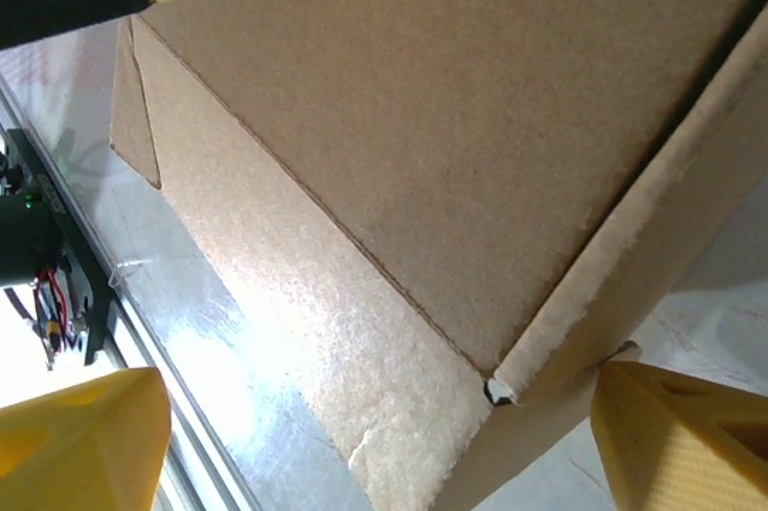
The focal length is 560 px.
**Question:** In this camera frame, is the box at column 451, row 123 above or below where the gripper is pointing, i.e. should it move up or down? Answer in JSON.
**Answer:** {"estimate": "up"}

